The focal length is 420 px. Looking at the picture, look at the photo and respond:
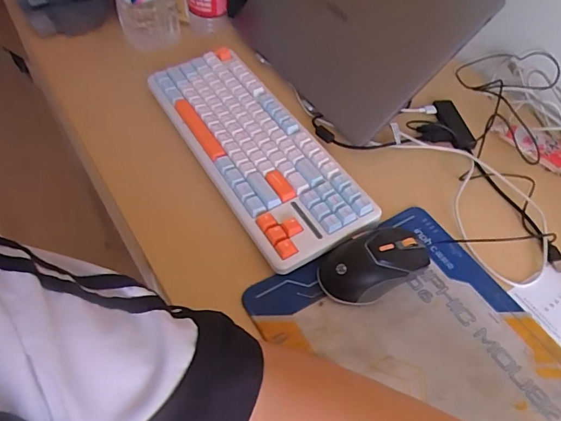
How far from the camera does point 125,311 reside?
273mm

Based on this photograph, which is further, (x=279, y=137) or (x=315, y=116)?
(x=315, y=116)

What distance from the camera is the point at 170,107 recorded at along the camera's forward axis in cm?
57.8

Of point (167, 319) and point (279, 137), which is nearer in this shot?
point (167, 319)

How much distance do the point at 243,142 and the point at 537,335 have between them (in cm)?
38.0

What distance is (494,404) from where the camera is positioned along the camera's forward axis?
0.363 m

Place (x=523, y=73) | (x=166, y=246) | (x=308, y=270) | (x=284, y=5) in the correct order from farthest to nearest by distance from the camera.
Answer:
(x=166, y=246) → (x=284, y=5) → (x=523, y=73) → (x=308, y=270)

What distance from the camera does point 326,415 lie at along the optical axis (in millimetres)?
274

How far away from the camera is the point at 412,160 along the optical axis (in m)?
0.566

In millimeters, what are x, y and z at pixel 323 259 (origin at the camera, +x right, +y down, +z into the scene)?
(44, 51, 441)

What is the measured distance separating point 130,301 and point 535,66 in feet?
2.133

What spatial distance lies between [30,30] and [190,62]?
35.0 cm

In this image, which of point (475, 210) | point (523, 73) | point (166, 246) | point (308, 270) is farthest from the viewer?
point (166, 246)

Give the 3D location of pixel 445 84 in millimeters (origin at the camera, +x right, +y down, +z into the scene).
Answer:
(266, -204, 684)

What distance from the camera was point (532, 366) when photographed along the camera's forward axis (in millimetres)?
396

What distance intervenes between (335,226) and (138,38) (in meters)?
0.522

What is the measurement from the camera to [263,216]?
0.457 m

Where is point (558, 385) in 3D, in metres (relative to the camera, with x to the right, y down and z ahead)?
(0.253, 0.159, 0.386)

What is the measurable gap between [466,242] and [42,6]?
79.6cm

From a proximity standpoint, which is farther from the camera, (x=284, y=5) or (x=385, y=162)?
(x=284, y=5)

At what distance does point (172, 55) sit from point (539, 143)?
57.8cm

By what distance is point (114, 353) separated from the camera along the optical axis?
0.253 m

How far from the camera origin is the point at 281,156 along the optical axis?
0.507 m
